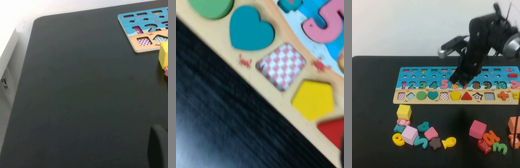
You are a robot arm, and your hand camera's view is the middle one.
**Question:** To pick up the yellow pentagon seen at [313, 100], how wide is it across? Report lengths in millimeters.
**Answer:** 36 millimeters wide.

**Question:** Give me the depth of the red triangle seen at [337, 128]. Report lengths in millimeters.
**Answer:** Close to 192 millimeters.

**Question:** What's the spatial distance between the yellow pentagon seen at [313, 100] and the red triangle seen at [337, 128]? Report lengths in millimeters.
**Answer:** About 34 millimeters apart.

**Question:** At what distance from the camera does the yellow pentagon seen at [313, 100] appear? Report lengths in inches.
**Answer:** Its depth is about 7 inches.

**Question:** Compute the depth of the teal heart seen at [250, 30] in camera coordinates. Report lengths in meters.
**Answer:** The teal heart seen at [250, 30] sits about 0.17 meters away.

